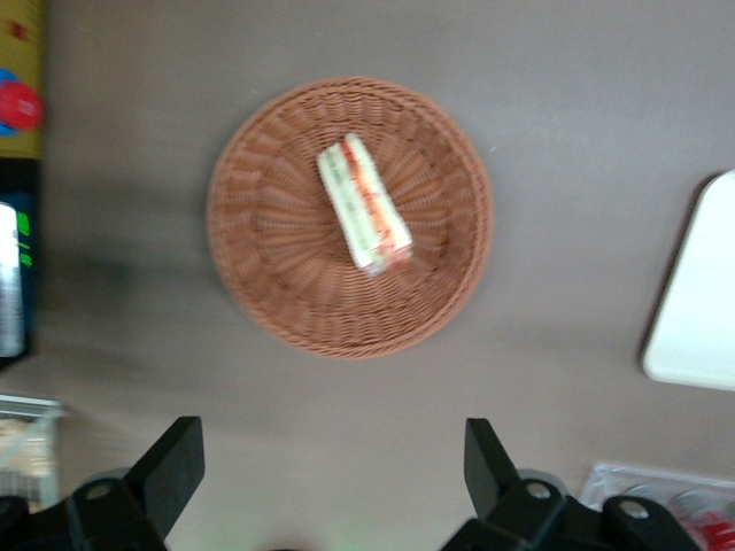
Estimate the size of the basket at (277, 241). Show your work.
Real span ≈ 29.3 cm
Edge pixels: (208, 217), (492, 217)
Span in the image = 492 - 208 = 284 px
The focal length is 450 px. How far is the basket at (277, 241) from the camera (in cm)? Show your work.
Depth = focal length * real span / span in the image = 450 * 29.3 / 284 = 46.4 cm
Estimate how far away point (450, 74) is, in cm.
47.0
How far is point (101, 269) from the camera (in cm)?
52.5
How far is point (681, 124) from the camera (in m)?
0.490
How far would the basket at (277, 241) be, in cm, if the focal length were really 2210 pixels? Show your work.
Depth = focal length * real span / span in the image = 2210 * 29.3 / 284 = 228.0 cm
